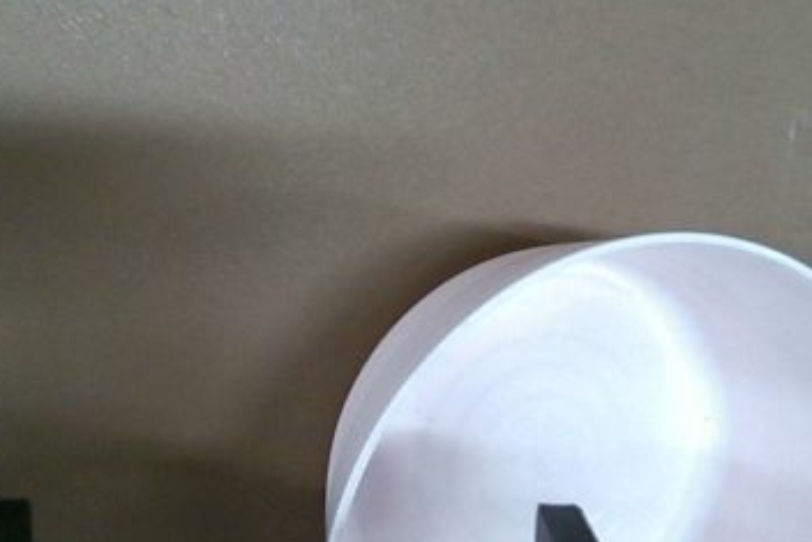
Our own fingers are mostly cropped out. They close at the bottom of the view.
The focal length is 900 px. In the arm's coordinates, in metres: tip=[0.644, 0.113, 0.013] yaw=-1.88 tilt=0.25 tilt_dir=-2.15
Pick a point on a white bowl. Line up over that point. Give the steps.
White bowl: pixel (686, 386)
Where the gripper would land: (285, 525)
Error right in the image ≈ 0.095 m
Error up in the image ≈ 0.011 m
Image right, in the arm's axes = (cos(yaw), sin(yaw)) = (cos(-1.88), sin(-1.88)) = (-0.304, -0.953)
Image up, in the arm's axes = (-sin(yaw), cos(yaw)) = (0.953, -0.304)
Move = error right × image right + error up × image up = 0.095 × (-0.304, -0.953) + 0.011 × (0.953, -0.304) = (-0.018, -0.094) m
Goal = tip + move = (0.644, 0.113) + (-0.018, -0.094) = (0.626, 0.019) m
Length of the move = √((-0.018)² + (-0.094)²) = 0.096 m
Lined up to begin with (within 0.02 m)? 0.096 ≥ 0.02, so no
